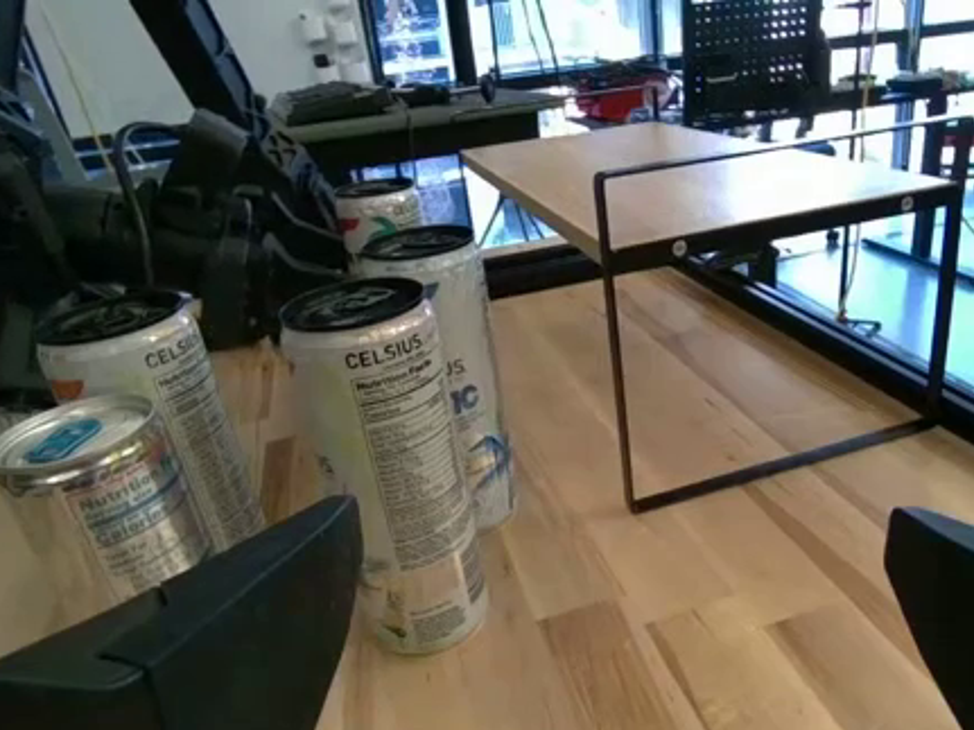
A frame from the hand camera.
The side-to-side move that centers the gripper on the can @ (360,326) is 0.084 m left.
In the gripper's forward direction, the gap from the tips to the can @ (360,326) measures 0.151 m.
Measured left/right from the fingertips, the canned beverage @ (84,464) sits 0.168 m left.
In the gripper's forward direction, the gap from the tips to the canned beverage @ (84,464) measures 0.116 m.
